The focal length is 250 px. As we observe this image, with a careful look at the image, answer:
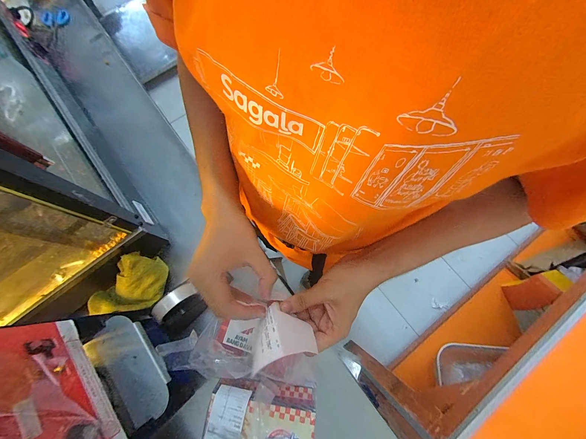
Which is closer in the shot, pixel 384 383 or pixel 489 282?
pixel 384 383

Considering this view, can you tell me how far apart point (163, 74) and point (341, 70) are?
217.0 cm

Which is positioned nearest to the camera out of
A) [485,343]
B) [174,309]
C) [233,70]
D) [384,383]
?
[233,70]

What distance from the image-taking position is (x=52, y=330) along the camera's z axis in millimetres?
328

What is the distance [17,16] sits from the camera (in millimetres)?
795

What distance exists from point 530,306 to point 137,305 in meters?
1.579

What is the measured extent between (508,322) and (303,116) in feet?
4.950

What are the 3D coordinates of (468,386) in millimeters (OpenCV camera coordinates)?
(398, 380, 562)

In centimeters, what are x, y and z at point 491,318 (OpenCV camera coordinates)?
(96.1, 47.7, 119.6)

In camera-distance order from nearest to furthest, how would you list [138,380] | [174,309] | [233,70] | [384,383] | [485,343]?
[233,70] < [138,380] < [174,309] < [384,383] < [485,343]

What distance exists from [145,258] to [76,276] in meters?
0.114

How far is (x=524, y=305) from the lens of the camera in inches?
46.01

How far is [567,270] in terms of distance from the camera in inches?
46.53

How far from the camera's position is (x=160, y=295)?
55.2cm

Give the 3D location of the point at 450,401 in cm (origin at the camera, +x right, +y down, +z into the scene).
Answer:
(35.5, 40.9, 55.6)

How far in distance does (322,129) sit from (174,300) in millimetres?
437

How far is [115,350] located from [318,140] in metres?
0.474

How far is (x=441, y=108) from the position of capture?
0.126m

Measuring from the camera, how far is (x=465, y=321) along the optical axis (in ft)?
4.015

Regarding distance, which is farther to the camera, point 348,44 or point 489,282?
point 489,282

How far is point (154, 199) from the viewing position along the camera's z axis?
618mm

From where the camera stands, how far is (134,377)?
0.404 meters

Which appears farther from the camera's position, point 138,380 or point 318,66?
point 138,380
